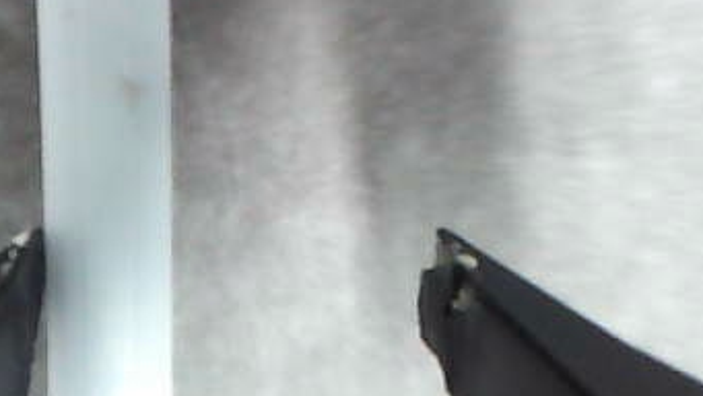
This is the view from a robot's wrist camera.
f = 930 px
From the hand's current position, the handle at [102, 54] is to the left.
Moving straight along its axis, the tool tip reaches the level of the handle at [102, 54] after 0.6 in.
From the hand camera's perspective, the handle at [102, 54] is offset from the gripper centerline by 1.1 in up.
